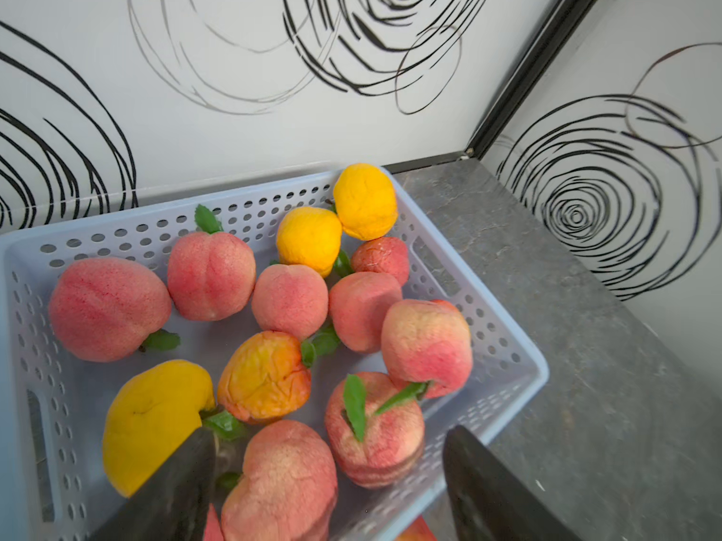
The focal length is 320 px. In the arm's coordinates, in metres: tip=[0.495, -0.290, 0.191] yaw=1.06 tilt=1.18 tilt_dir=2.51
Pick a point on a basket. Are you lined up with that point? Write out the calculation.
Basket: at (211, 275)
Where the gripper would land if lowered straight down: (271, 488)
Offset right in the picture ≈ -0.062 m
Offset up in the picture ≈ 0.127 m
Picture right, in the arm's axes = (cos(yaw), sin(yaw)) = (cos(1.06), sin(1.06)) = (0.489, 0.872)
Picture up, in the arm's axes = (-sin(yaw), cos(yaw)) = (-0.872, 0.489)
Move = offset right × picture right + offset up × picture up = -0.062 × (0.489, 0.872) + 0.127 × (-0.872, 0.489) = (-0.141, 0.008) m
Goal = tip + move = (0.495, -0.290) + (-0.141, 0.008) = (0.354, -0.282) m
Length of the move = √((-0.141)² + 0.008²) = 0.141 m
Lined up (within 0.02 m)? 0.141 ≥ 0.02, so no
